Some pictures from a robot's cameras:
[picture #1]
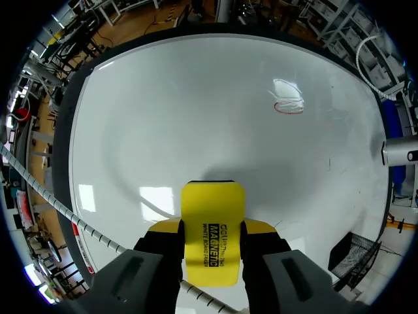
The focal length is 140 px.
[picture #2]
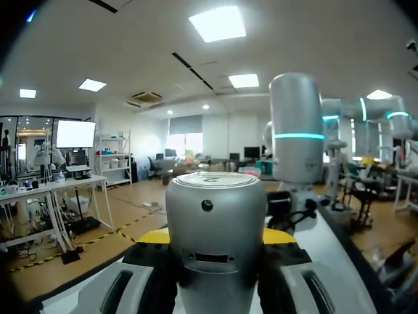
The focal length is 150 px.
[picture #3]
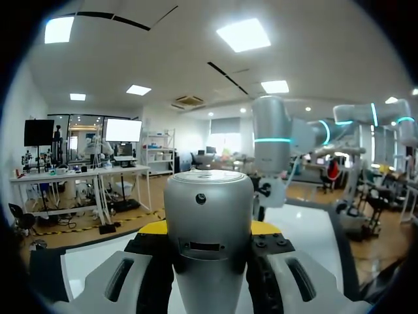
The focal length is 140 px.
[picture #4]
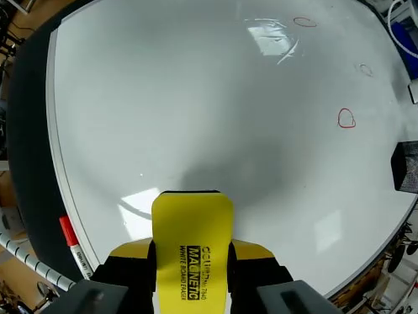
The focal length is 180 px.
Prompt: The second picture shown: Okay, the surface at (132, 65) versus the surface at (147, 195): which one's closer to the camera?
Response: The surface at (132, 65)

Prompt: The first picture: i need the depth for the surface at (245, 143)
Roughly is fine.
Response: 16 centimetres

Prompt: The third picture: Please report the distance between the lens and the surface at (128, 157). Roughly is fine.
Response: 192 centimetres

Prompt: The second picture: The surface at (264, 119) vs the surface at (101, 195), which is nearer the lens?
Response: The surface at (101, 195)

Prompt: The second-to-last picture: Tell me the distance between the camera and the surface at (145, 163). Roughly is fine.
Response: 422 centimetres

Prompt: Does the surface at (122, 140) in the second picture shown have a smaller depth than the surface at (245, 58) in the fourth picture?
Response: No

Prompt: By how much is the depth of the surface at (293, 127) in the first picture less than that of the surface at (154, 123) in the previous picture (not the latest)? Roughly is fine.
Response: 453 centimetres

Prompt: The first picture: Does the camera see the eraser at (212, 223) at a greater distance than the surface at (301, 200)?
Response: No

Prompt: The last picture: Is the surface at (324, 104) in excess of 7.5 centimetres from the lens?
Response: Yes

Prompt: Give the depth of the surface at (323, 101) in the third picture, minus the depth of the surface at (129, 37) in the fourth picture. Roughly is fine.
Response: 243 centimetres

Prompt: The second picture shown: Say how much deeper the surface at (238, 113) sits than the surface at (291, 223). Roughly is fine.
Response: 496 centimetres

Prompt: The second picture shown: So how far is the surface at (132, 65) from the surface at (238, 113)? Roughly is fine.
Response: 385 centimetres

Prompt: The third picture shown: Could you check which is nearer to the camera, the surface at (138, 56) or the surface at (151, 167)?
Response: The surface at (138, 56)

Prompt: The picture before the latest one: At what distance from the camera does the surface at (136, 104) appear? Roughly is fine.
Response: 421 centimetres

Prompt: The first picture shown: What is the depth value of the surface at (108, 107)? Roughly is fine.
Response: 16 centimetres

